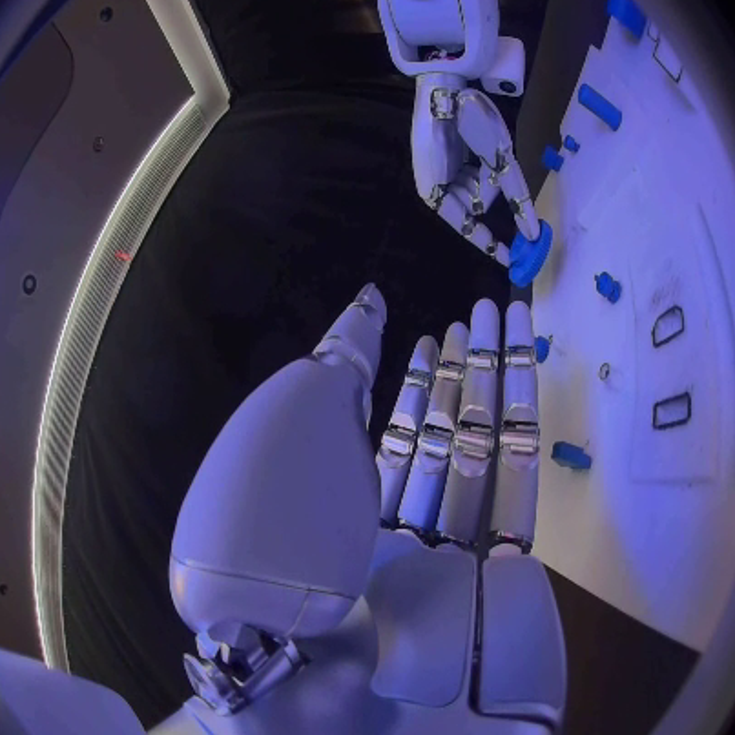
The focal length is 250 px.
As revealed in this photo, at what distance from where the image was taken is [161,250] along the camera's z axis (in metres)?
0.82

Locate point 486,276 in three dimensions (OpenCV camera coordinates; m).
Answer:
(0.341, -0.210, 0.650)

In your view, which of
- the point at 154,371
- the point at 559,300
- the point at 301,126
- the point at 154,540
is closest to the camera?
the point at 559,300

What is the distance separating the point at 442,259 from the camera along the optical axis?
26.38 inches

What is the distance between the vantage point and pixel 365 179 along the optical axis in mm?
754

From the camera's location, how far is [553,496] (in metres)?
0.15

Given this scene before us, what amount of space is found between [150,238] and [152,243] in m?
0.05

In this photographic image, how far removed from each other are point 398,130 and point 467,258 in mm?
530

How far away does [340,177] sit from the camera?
0.77 metres

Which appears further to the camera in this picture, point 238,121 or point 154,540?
point 238,121

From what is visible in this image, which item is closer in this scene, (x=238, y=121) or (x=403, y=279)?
(x=403, y=279)

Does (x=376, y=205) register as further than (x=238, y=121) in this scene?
No

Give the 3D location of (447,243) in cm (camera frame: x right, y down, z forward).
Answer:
(23.9, -29.3, 67.9)

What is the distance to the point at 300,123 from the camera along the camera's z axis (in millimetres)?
880

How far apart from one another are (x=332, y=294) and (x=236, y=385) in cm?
34.7

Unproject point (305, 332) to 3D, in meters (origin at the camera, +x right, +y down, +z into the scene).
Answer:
(-0.168, -0.077, 0.656)

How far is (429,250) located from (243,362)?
0.60 metres

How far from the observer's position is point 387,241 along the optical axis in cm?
69.4

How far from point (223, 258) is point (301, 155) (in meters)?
0.44

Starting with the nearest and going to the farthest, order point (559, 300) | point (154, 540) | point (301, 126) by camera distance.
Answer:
point (559, 300) → point (154, 540) → point (301, 126)

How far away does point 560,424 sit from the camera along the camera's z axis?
0.545 ft

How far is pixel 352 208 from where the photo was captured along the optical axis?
731 millimetres

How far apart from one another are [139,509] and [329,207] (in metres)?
1.07
